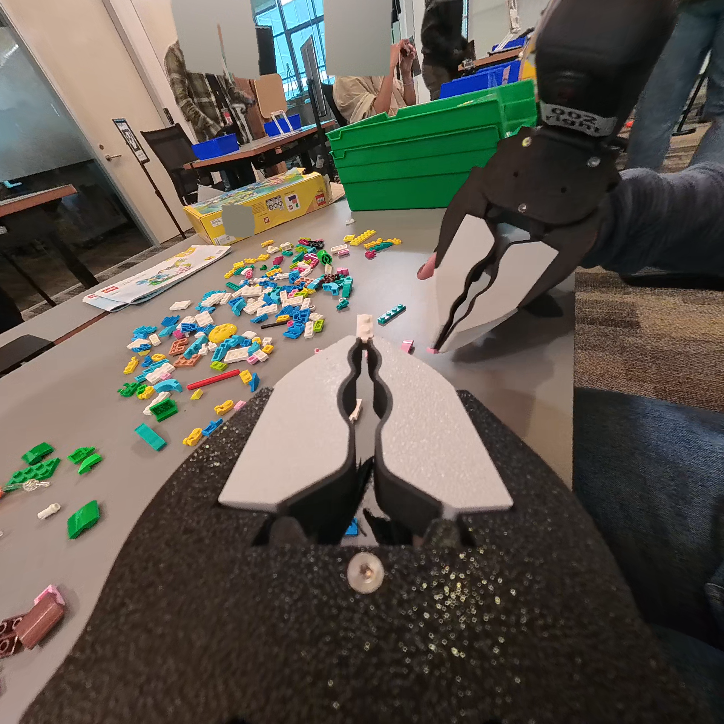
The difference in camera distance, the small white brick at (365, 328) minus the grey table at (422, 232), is -30.1 centimeters.
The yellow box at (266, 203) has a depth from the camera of 59.7 centimeters.
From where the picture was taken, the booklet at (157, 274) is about 52.9 centimeters away.
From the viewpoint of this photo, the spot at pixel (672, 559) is 23.1 centimeters away.
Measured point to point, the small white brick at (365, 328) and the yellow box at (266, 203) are 57.6 centimeters apart.
